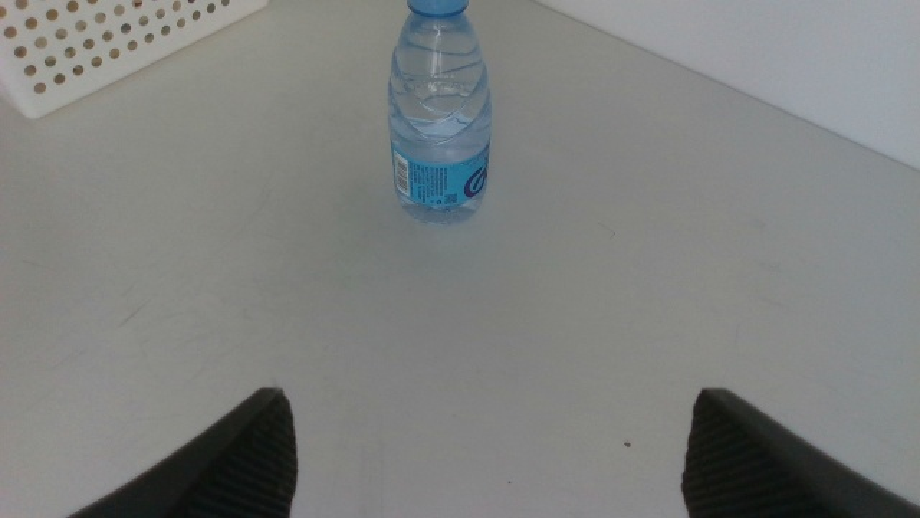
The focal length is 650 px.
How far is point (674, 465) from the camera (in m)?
0.352
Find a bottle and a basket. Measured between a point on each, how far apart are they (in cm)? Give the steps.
Bottle: pixel (439, 76), depth ≈ 36.5 cm
Basket: pixel (75, 42), depth ≈ 49.5 cm
Offset in the image plane ≈ 28.7 cm
Depth offset = 49.5 - 36.5 = 13.0 cm
Distance = √(offset in the image plane² + depth offset²) = √(28.7² + 13.0²) = 31.5 cm
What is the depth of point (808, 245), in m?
0.449
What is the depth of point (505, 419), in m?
0.368
